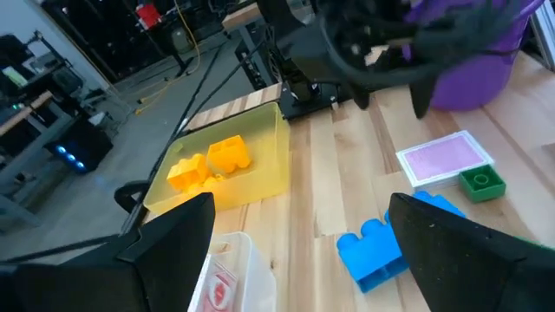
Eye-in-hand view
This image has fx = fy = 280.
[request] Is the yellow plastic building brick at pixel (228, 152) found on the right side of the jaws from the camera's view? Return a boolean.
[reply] false
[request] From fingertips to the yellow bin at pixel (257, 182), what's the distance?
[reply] 12.9in
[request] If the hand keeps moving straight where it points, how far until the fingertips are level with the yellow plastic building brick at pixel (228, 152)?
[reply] 15.4in
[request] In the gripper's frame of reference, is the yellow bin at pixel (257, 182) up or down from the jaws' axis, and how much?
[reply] down by 5.0in
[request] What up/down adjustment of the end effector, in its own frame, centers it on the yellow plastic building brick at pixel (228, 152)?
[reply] down by 4.3in
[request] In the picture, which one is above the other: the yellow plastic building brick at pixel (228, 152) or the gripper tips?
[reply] the yellow plastic building brick at pixel (228, 152)
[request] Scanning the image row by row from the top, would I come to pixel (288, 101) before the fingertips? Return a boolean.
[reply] true
